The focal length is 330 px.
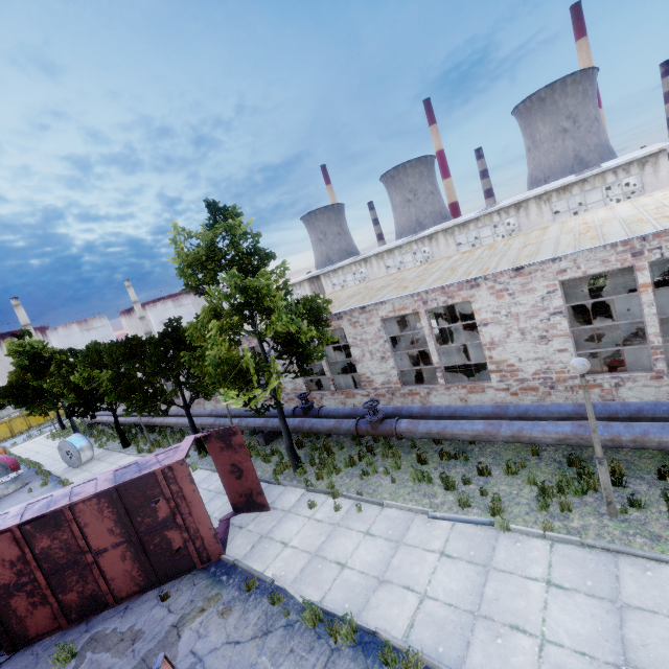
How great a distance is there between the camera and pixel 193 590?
28.1ft

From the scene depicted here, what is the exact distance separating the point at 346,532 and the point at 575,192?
30.3 meters

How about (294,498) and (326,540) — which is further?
(294,498)

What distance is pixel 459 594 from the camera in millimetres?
6344

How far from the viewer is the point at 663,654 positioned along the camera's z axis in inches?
182

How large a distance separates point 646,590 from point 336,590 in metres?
5.55

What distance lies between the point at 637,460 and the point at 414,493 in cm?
543

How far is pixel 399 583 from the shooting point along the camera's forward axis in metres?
6.94

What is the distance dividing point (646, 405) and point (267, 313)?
1027 cm

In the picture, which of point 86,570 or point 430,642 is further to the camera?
point 86,570

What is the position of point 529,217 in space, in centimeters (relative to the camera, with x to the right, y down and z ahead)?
(1662, -994, 2852)

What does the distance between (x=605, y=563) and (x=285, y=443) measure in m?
9.11

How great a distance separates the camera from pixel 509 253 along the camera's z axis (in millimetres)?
12398

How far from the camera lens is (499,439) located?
9.05 m

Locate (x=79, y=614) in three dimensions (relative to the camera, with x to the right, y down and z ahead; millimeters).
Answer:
(-6587, 7236, 8656)

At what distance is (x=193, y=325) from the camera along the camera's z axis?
10.4 meters

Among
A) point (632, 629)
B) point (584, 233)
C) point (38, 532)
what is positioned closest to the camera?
point (632, 629)

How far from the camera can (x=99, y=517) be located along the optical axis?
8570 millimetres

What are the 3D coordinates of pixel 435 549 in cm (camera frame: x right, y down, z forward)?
(225, 479, 746)

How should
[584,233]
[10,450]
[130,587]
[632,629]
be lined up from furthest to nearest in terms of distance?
[10,450], [584,233], [130,587], [632,629]

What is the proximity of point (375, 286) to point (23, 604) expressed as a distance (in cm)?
1619

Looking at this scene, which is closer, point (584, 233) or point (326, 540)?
point (326, 540)

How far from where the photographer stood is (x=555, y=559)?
640 cm
